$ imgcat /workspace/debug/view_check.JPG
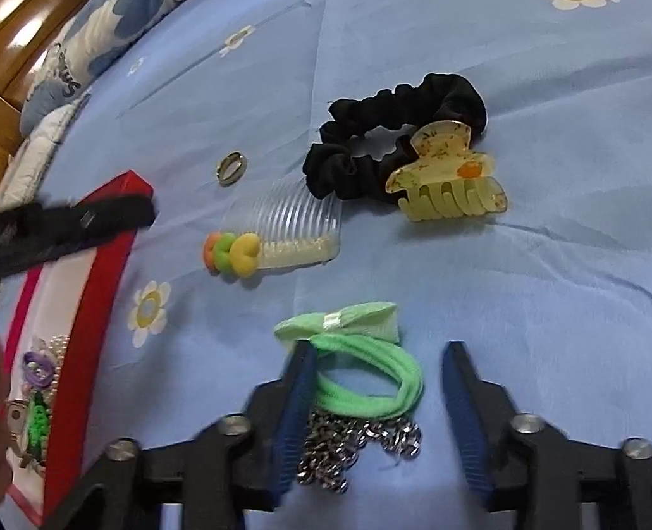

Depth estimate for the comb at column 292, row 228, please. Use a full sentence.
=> Measured from the camera, the comb at column 292, row 228 is 19.1cm away.
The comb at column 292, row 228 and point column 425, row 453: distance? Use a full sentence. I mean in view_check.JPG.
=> The comb at column 292, row 228 and point column 425, row 453 are 12.1cm apart.
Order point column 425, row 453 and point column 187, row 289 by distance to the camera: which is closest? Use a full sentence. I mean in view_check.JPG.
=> For point column 425, row 453 versus point column 187, row 289, closer to the camera is point column 425, row 453.
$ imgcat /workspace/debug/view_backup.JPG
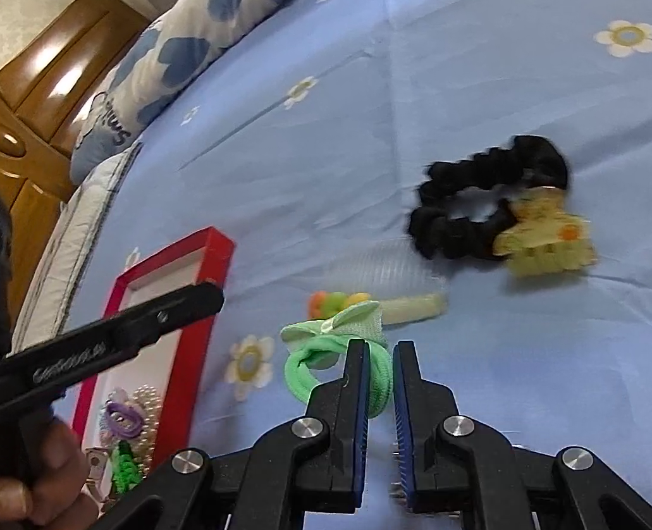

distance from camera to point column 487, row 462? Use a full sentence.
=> From the viewpoint of this photo, point column 487, row 462 is 6.1cm away.
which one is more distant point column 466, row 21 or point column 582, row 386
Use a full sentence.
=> When point column 466, row 21 and point column 582, row 386 are compared by camera distance, the farther is point column 466, row 21.
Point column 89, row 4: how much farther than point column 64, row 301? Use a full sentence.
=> The camera's distance to point column 89, row 4 is greater than its distance to point column 64, row 301 by 52.2cm.
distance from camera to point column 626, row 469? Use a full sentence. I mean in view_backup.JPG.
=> Looking through the camera, point column 626, row 469 is about 9.4cm away.
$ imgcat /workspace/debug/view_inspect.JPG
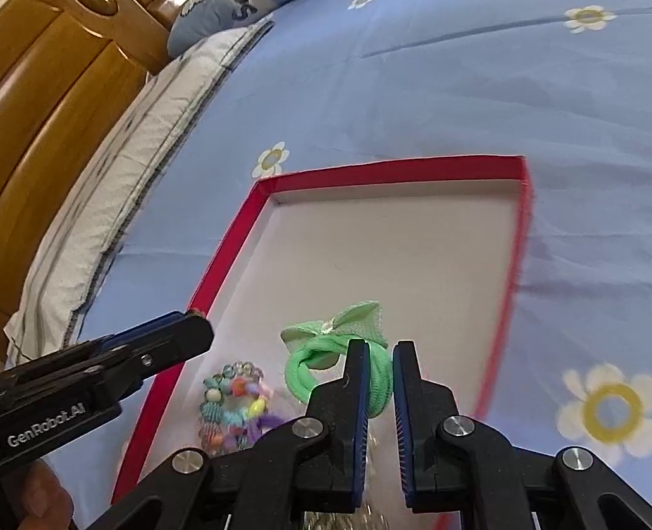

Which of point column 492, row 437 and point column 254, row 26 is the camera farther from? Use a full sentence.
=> As for point column 492, row 437 and point column 254, row 26, the farther away is point column 254, row 26.
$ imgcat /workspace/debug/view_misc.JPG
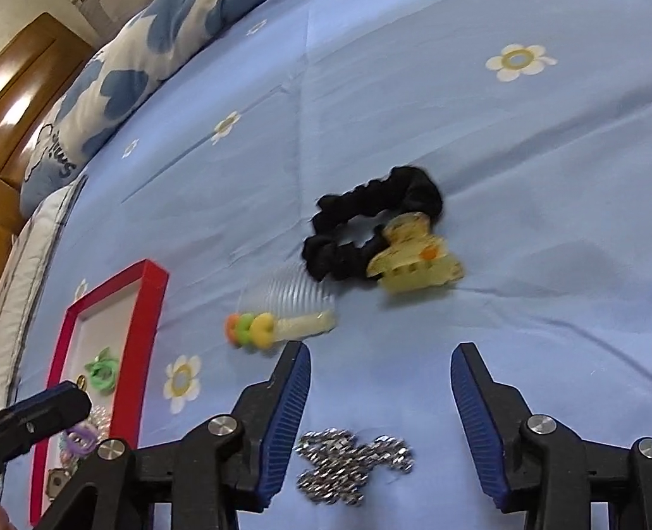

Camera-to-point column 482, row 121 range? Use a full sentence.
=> Looking through the camera, point column 482, row 121 is about 22.5cm away.
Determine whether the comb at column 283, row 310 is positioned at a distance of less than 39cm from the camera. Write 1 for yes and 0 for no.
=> 1
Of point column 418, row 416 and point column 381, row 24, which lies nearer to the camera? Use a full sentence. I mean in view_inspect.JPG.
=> In the depth comparison of point column 418, row 416 and point column 381, row 24, the closer one is point column 418, row 416.
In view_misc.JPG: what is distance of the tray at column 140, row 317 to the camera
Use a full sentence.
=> Seen from the camera, the tray at column 140, row 317 lies at a depth of 31.4cm.
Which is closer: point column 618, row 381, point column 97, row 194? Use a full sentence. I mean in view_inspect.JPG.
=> Of point column 618, row 381 and point column 97, row 194, the lower depth value goes to point column 618, row 381.
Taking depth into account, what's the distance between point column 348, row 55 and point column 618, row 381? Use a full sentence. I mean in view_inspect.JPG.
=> The straight-line distance between point column 348, row 55 and point column 618, row 381 is 40.9cm.
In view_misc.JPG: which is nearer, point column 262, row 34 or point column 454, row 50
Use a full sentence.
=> Of point column 262, row 34 and point column 454, row 50, nearest the camera position is point column 454, row 50.
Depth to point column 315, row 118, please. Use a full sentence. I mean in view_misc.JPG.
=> Point column 315, row 118 is at a depth of 33.2cm.
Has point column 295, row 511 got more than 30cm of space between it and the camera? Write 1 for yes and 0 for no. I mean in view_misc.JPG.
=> 0
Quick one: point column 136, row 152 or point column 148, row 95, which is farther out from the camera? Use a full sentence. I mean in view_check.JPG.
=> Of point column 148, row 95 and point column 136, row 152, the one sitting further away is point column 148, row 95.
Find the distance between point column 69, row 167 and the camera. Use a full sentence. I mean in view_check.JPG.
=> From the lens, point column 69, row 167 is about 53.6cm away.
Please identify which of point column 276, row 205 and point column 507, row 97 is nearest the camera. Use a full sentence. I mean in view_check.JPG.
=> Out of point column 276, row 205 and point column 507, row 97, closest to the camera is point column 507, row 97.
